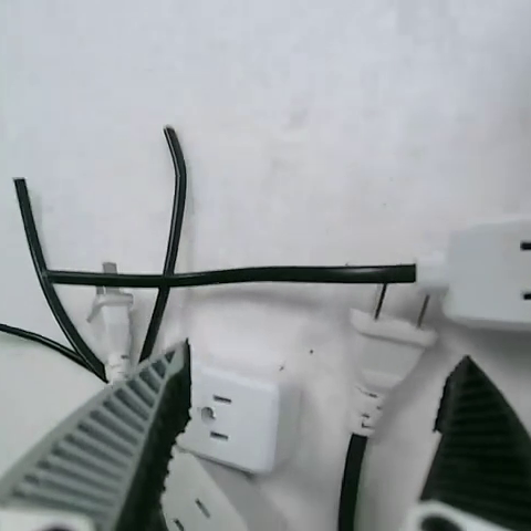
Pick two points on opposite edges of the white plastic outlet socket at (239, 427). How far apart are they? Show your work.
Actual size ≈ 3.1 cm
Edge pixels: (232, 466), (250, 370)
Apparent size = √((250 - 232)² + (466 - 370)²) = 98 px
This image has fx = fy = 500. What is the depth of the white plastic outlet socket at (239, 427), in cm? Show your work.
Depth = focal length · actual size / apparent size = 500 · 3.1 / 98 = 15.8 cm
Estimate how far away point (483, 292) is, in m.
0.13
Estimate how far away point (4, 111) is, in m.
0.20
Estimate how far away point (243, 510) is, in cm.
16.3
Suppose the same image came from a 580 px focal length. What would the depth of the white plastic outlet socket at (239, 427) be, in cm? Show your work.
Depth = focal length · actual size / apparent size = 580 · 3.1 / 98 = 18.3 cm
